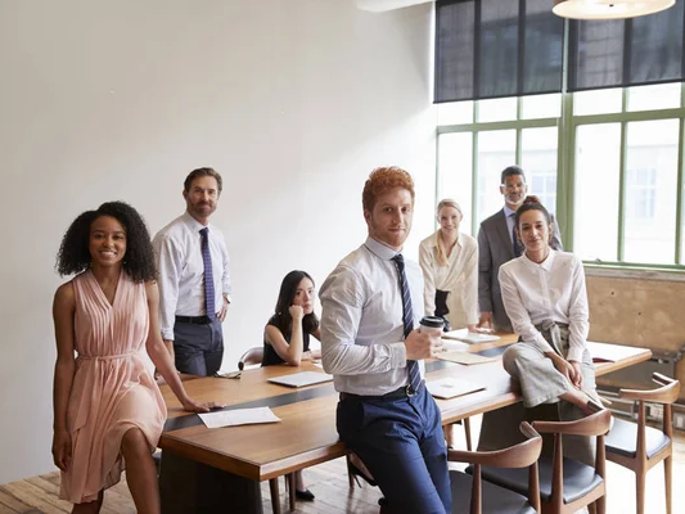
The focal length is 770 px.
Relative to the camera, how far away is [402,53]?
7.95 metres

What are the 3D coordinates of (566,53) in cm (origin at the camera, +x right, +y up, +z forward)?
(208, 189, 718)

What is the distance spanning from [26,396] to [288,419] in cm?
278

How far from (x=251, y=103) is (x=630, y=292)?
3600 millimetres

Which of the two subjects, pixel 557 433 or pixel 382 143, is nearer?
pixel 557 433

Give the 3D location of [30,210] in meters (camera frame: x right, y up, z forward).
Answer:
(-2.04, 0.31, 5.08)

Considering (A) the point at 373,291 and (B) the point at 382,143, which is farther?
(B) the point at 382,143

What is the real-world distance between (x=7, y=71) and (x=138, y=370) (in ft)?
9.03

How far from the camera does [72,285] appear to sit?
10.2ft

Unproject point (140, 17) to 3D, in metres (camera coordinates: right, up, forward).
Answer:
(-1.46, 1.73, 5.60)

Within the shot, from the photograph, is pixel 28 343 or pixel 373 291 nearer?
pixel 373 291

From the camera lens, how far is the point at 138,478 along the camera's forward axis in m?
2.84

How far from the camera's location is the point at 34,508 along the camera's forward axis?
4.62 m

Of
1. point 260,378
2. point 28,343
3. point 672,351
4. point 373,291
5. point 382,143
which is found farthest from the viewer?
point 382,143

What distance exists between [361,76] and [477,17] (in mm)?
1397

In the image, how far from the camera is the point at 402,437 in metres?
2.72

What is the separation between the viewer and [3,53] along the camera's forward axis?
491 centimetres

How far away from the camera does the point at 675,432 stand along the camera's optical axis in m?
6.24

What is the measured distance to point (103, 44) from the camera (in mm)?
5396

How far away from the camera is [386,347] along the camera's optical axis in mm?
2718

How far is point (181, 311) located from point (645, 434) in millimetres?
2700

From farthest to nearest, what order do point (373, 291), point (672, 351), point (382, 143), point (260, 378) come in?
point (382, 143) > point (672, 351) > point (260, 378) > point (373, 291)

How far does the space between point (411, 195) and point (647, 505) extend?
295 cm
